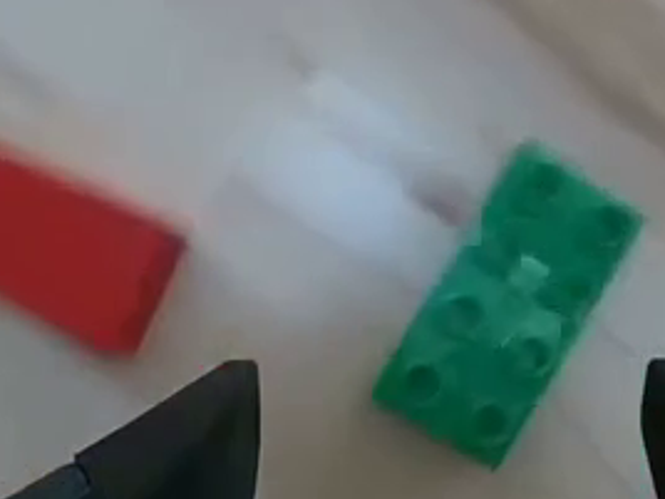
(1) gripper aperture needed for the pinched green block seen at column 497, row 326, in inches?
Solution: 1.2 inches
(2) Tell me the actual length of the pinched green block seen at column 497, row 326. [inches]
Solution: 2.4 inches
